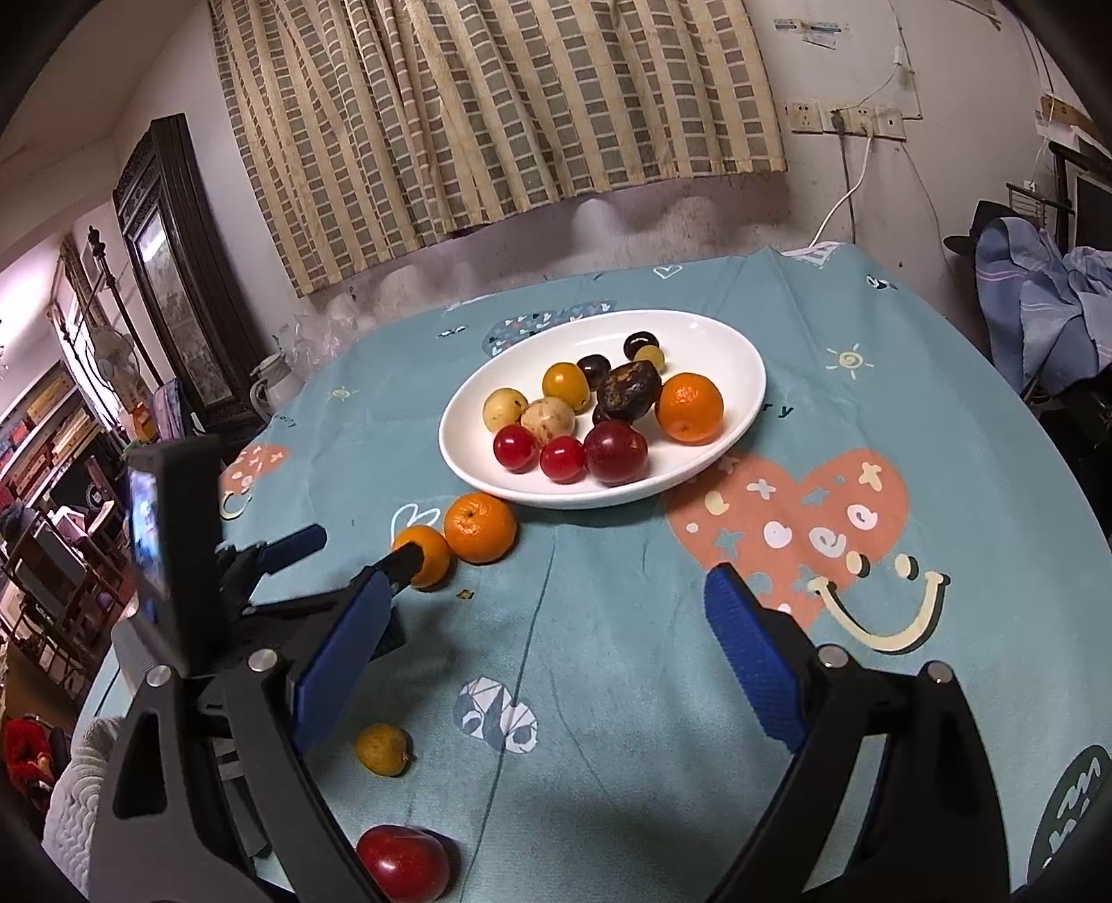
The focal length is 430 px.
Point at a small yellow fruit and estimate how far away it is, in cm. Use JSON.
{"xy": [380, 744], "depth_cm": 16.0}
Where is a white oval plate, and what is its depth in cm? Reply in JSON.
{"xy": [696, 343], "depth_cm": 35.7}
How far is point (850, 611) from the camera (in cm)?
15.6
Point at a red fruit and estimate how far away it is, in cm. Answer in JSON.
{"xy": [561, 459], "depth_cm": 27.5}
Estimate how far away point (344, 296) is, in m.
1.25
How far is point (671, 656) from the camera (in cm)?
17.8
